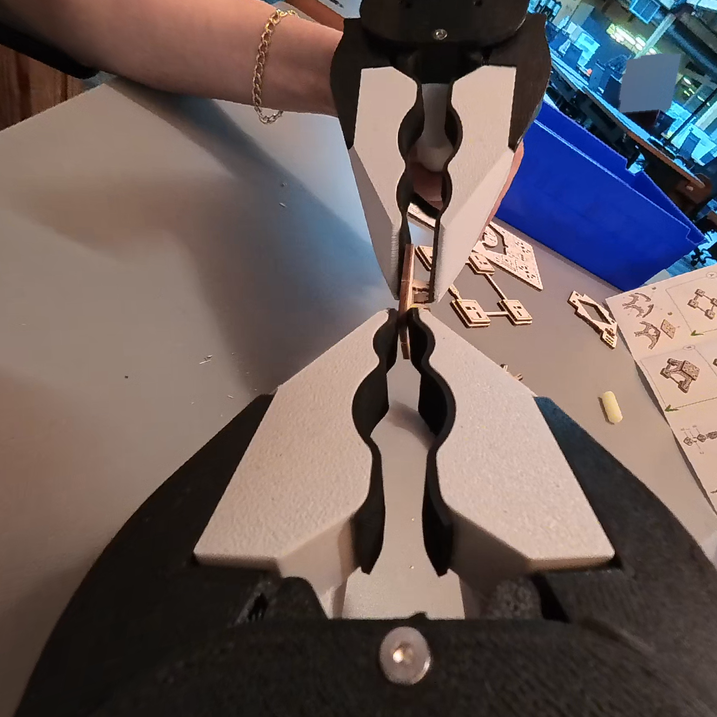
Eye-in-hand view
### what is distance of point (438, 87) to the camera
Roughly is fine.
approx. 0.20 metres

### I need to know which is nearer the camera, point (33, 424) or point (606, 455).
point (606, 455)

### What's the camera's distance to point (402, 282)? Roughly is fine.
approx. 0.16 metres

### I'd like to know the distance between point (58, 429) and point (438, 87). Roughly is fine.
approx. 0.21 metres

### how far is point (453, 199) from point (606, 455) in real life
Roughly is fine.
approx. 0.11 metres

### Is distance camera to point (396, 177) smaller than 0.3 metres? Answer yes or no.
yes

